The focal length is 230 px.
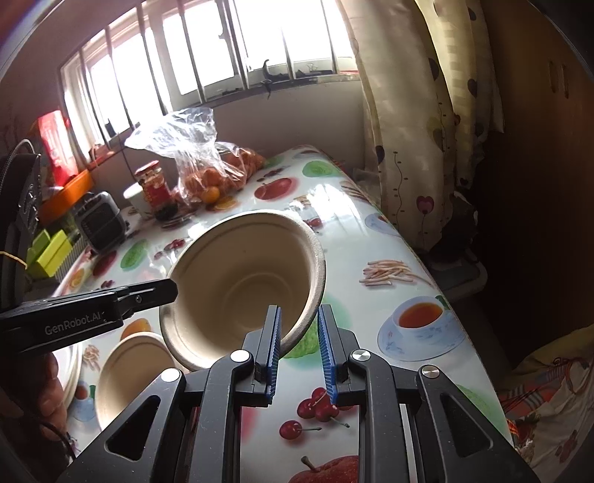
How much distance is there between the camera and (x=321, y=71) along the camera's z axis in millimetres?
556

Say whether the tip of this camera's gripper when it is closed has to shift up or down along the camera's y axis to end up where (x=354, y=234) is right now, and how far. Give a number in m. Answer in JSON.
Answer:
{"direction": "up", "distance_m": 0.060}

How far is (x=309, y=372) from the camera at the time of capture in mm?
186

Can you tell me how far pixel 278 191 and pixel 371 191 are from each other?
0.32m

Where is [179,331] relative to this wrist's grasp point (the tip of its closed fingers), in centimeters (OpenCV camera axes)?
(-8.4, 1.9, 1.1)

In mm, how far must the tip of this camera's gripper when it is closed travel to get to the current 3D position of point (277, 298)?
53

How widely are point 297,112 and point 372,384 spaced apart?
2.344 feet

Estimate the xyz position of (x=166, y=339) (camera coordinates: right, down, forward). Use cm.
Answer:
(-8.8, 5.9, 13.0)

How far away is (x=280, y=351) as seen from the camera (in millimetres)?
108

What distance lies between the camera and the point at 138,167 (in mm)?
639

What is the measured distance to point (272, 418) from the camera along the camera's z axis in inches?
6.24

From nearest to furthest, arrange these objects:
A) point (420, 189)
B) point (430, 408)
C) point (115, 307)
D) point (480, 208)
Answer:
point (430, 408)
point (115, 307)
point (420, 189)
point (480, 208)

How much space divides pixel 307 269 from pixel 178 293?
105 mm

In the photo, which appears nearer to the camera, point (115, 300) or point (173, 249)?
point (115, 300)

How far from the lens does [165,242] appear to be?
1.306ft

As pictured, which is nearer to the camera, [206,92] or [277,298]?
[277,298]

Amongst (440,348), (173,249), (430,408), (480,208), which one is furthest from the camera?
(480,208)

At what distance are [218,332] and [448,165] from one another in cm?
53.7

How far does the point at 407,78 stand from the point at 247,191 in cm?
43.0

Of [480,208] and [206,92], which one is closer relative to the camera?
[206,92]

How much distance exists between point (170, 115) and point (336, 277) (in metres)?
0.53

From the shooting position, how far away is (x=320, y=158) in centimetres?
52.6

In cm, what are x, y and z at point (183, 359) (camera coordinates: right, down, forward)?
(-6.9, 6.5, 11.7)

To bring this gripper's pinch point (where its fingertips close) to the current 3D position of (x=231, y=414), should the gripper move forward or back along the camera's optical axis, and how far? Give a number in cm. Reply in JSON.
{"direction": "back", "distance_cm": 7.9}

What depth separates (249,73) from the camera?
55.2cm

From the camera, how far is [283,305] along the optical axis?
175 millimetres

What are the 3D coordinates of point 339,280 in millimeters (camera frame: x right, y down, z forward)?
(49, 31, 254)
